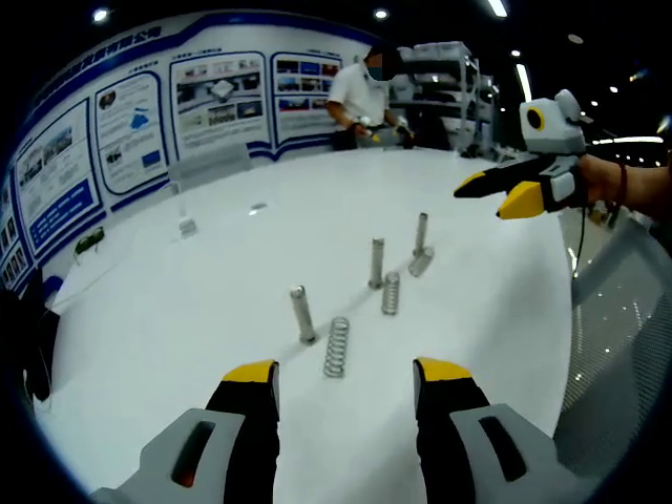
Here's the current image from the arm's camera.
Which sits closer to the camera, the surface at column 327, row 86 or the surface at column 414, row 148, in this frame? Reply in plain English. -> In the depth comparison of the surface at column 327, row 86 and the surface at column 414, row 148, the closer one is the surface at column 414, row 148.
How far does the surface at column 282, row 154 lie from the point of view of this shot, in centimetres? No need to be exact. Reply in plain English. -> The camera depth at the surface at column 282, row 154 is 218 cm.
The surface at column 414, row 148 is how far from the surface at column 184, row 202, in centimetres? No need to be exact. Reply in plain English. -> The direct distance between the surface at column 184, row 202 and the surface at column 414, row 148 works out to 153 cm.
Tell me if the surface at column 184, row 202 is nearer to the camera than 200 cm. -> yes
Straight-line distance, the surface at column 347, row 381 to the surface at column 327, row 86, in centimetres? No need to be exact. Reply in plain English. -> The surface at column 327, row 86 lies at a distance from the surface at column 347, row 381 of about 287 cm.
How far off is the surface at column 171, row 279 from whoever took this picture, in centimetres? No need to be exact. Reply in plain English. -> Looking through the camera, the surface at column 171, row 279 is about 26 cm away.
What is the depth value of the surface at column 521, row 194, in centimetres? No need to be exact. Reply in plain English. -> Seen from the camera, the surface at column 521, row 194 lies at a depth of 13 cm.
